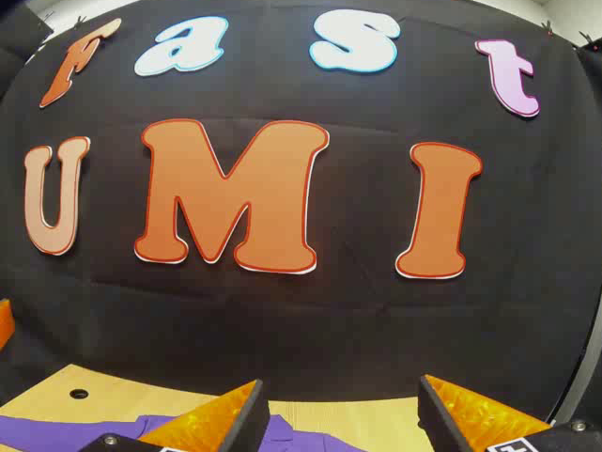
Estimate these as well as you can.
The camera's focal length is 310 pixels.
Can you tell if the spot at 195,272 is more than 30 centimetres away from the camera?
yes
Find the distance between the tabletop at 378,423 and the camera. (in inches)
20.1 inches
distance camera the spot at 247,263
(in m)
0.530 metres
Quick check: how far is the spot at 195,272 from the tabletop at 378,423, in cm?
53.0 centimetres
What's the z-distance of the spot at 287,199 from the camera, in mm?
515 millimetres
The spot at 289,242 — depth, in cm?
52.7 centimetres
